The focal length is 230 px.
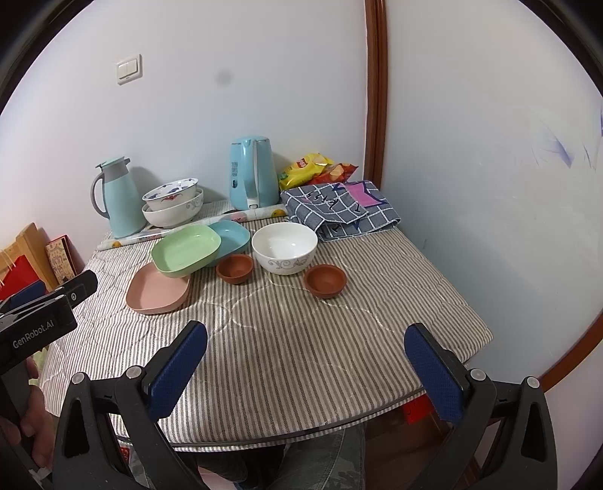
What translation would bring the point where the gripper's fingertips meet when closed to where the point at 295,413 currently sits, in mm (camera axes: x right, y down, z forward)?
(-14, 158, 111)

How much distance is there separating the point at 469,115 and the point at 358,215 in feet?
1.265

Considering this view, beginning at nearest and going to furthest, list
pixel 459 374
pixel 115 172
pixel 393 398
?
pixel 459 374 < pixel 393 398 < pixel 115 172

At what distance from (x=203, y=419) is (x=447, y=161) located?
70.9 cm

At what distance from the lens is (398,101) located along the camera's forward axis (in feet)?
1.895

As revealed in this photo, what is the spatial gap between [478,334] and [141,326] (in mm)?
597

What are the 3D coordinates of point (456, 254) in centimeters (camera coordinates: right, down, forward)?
(39.2, -0.5, 51.2)

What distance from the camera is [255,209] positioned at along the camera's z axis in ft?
1.960

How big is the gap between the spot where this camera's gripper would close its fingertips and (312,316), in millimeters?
239

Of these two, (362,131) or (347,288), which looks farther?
(362,131)

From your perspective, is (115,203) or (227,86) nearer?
(115,203)

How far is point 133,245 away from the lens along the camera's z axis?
523 millimetres

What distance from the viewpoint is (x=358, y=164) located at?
2.671 feet

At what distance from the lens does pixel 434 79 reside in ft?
1.323

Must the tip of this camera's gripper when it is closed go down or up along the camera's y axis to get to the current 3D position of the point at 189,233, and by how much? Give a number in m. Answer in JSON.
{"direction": "up", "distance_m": 0.087}

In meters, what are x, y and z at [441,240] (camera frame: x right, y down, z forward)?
(0.374, -0.045, 0.563)

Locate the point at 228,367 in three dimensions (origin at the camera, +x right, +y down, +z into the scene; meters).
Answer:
(-0.109, 0.155, 0.286)

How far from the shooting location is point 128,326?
31.9 cm

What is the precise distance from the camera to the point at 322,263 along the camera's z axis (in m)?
0.465

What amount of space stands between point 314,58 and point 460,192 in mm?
601

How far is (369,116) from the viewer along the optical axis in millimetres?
688

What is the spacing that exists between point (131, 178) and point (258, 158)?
409mm

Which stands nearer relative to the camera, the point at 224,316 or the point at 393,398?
the point at 393,398

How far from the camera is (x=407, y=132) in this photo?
59.1 centimetres

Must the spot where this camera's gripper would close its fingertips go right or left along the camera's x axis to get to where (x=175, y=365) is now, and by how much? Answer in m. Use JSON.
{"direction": "left", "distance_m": 0.054}

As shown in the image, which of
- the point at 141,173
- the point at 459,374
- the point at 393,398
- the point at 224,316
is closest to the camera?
the point at 459,374

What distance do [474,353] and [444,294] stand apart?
5.44 inches
